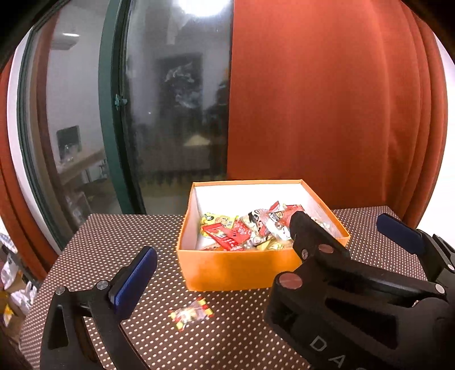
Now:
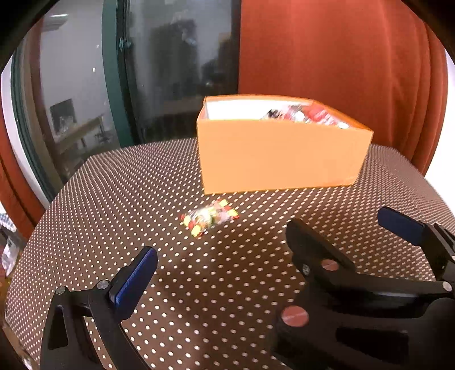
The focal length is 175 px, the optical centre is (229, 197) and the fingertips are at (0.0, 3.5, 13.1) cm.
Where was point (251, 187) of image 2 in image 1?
[226, 288]
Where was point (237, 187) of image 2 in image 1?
[214, 288]
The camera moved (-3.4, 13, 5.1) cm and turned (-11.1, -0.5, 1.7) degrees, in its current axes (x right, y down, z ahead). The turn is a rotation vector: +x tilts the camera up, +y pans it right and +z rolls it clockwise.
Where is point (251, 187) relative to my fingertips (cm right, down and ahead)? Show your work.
Match in image 1: (226, 288)
Lens distortion: too large to triangulate
Estimated depth ≈ 28.9 cm
Right of the camera ≈ 3.6 cm
Down from the camera ≈ -1.5 cm
From the fingertips = (right, down, depth) - fingertips = (3.6, -1.5, 28.9) - (0.0, 3.5, 13.1) = (3.6, -5.0, 15.8) cm
Is that point where the fingertips would close? no
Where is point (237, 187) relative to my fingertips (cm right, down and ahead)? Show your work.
Match in image 1: (214, 288)
Lens distortion: too large to triangulate
Estimated depth ≈ 28.7 cm
Right of the camera = (x - centre x) × depth / focal length = (237 - 229) × 28.7 / 175 = 1.3 cm
Down from the camera = (y - centre y) × depth / focal length = (187 - 197) × 28.7 / 175 = -1.6 cm
From the fingertips = (right, down, depth) - fingertips = (1.3, -1.6, 28.7) - (0.0, 3.5, 13.1) = (1.3, -5.1, 15.6) cm
Is that point where the fingertips would close? no
